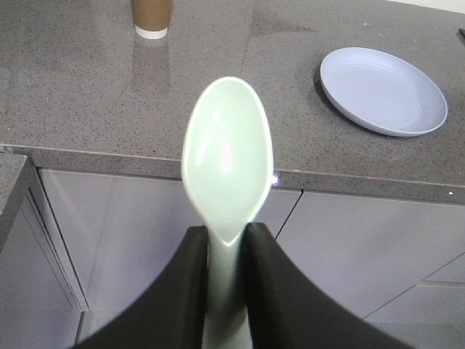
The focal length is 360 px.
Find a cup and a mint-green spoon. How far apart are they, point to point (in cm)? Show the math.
Cup: pixel (151, 17), depth ≈ 63.5 cm
Mint-green spoon: pixel (227, 155), depth ≈ 13.4 cm
Gap in the image plane ≈ 27.8 cm
Depth gap = 63.5 − 13.4 = 50.1 cm
Straight-line distance = √(gap in the image plane² + depth gap²) = √(27.8² + 50.1²) = 57.3 cm
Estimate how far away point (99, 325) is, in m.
1.102
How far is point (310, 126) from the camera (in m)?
0.583
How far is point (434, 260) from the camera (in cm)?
75.9
